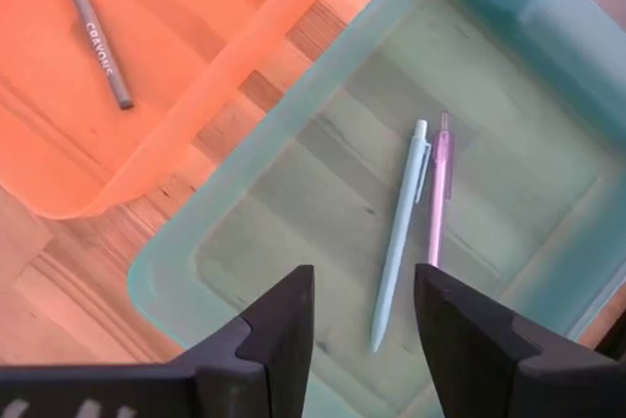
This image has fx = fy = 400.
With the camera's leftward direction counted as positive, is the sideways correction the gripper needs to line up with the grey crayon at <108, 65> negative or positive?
positive
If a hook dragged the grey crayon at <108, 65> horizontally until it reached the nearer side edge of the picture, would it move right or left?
left
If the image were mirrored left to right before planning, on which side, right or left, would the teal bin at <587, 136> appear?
left
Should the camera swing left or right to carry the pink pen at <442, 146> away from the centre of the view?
left
